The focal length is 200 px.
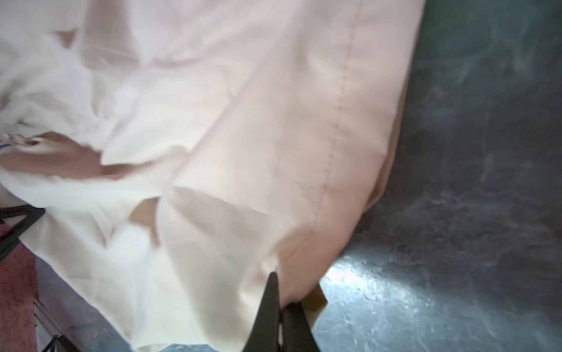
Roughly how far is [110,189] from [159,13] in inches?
5.68

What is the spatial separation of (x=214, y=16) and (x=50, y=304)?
665 mm

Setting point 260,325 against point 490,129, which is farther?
point 490,129

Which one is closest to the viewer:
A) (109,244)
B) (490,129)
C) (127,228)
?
(490,129)

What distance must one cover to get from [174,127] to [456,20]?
6.48 inches

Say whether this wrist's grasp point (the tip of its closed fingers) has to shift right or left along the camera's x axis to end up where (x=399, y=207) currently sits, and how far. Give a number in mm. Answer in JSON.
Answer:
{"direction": "right", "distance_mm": 66}

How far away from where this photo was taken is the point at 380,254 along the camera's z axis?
11.1cm

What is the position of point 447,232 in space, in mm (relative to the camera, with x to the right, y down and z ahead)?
(83, 28, 96)

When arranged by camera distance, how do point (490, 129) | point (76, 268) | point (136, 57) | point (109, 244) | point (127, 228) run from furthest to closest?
point (76, 268) → point (109, 244) → point (127, 228) → point (136, 57) → point (490, 129)

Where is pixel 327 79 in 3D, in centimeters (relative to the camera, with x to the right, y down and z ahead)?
(2.6, -4.3, 9.9)

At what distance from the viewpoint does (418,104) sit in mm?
98

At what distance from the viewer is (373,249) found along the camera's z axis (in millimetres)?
112

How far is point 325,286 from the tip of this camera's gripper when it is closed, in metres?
0.049

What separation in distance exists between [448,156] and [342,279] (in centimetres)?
8.5

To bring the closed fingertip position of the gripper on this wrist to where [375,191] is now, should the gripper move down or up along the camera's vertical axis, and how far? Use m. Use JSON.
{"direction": "up", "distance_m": 0.040}

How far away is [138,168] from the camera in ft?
0.541

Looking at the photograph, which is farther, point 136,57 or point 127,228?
point 127,228

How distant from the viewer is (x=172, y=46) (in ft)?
0.434

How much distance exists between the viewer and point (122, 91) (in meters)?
0.158

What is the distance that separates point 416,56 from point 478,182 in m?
0.063

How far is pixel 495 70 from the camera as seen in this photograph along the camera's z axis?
0.085 m

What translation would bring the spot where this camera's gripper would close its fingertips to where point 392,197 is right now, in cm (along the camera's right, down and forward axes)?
(6.3, -3.7, 1.2)

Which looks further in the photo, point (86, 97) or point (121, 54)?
point (86, 97)

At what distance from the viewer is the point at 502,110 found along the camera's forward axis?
85mm

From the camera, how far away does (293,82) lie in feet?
0.332

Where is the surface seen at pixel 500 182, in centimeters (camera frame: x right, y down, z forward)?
(9.8, 0.5, 8.6)

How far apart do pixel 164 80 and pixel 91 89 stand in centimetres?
9.8
